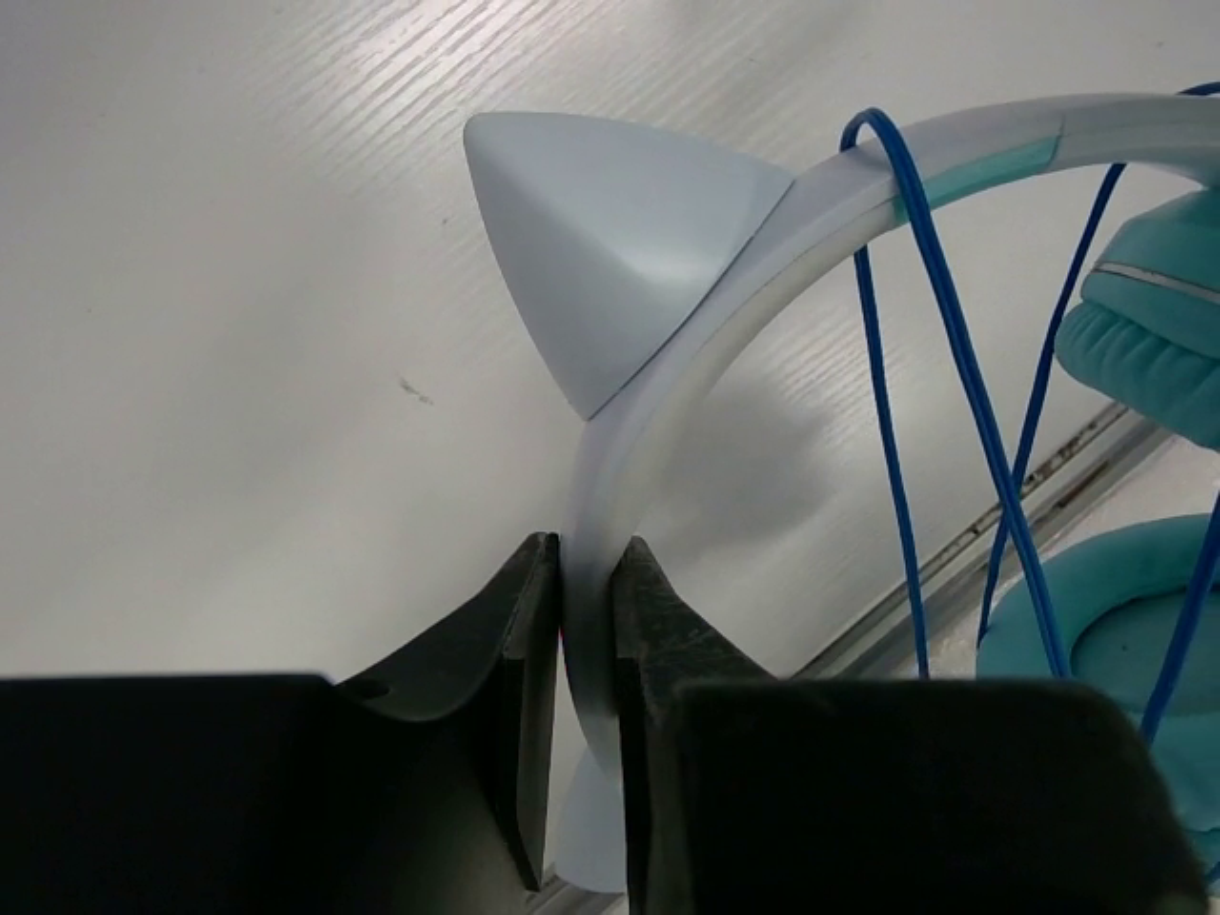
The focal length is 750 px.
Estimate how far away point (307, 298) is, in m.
0.251
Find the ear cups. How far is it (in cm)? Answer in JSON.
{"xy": [1163, 344], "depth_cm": 11.9}
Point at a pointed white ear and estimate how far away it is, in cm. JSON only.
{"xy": [610, 250], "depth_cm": 10.4}
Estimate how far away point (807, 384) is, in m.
0.293
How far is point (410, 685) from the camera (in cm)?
7.5
